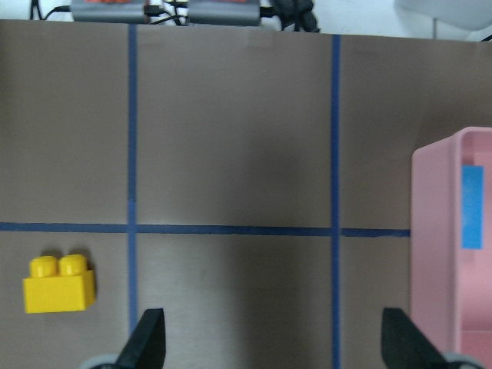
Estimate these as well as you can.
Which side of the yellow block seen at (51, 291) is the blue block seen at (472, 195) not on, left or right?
Left
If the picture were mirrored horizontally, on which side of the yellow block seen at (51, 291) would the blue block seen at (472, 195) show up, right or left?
Left
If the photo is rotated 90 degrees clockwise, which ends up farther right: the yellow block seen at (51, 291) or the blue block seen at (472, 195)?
The blue block
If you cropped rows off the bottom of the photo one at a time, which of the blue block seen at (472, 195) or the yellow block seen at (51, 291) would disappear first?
The yellow block
